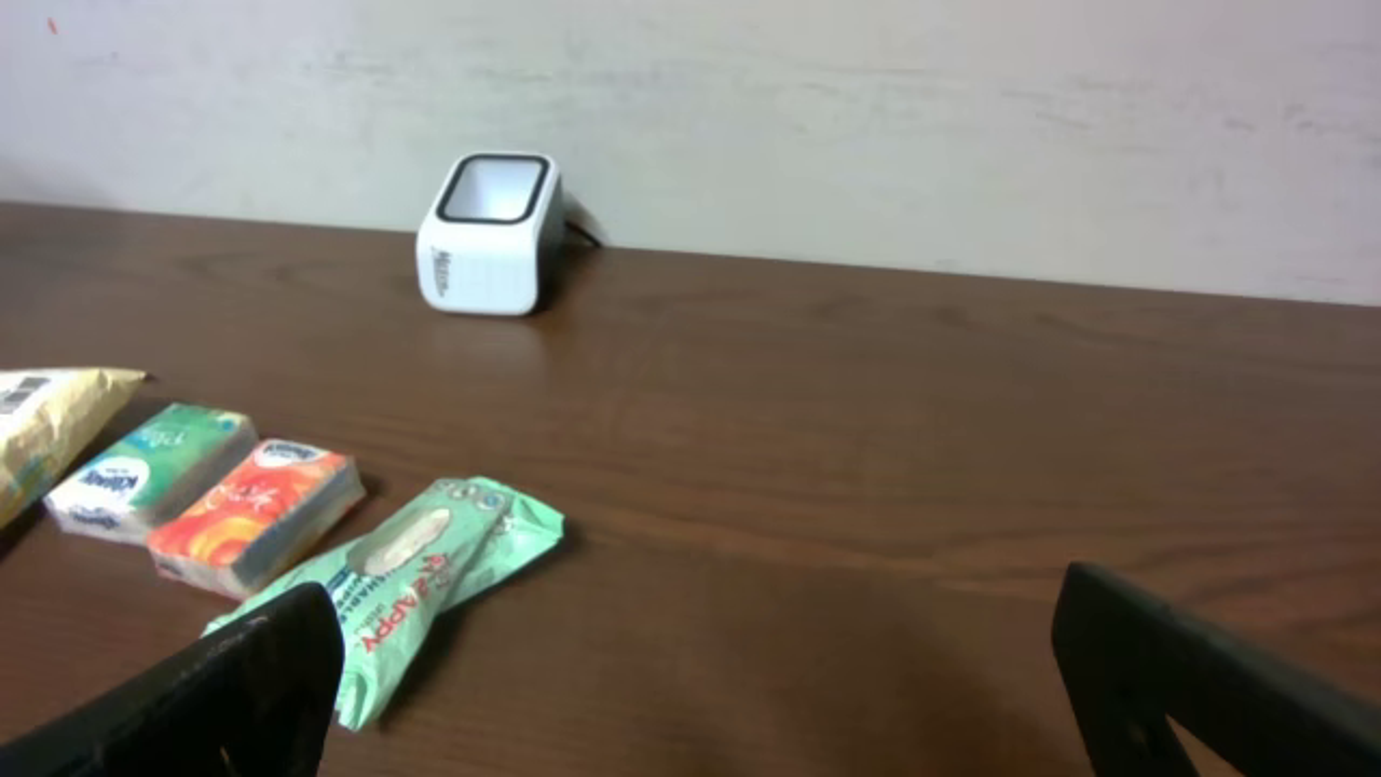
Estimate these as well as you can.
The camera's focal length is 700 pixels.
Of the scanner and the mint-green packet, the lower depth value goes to the mint-green packet.
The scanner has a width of 10 centimetres.
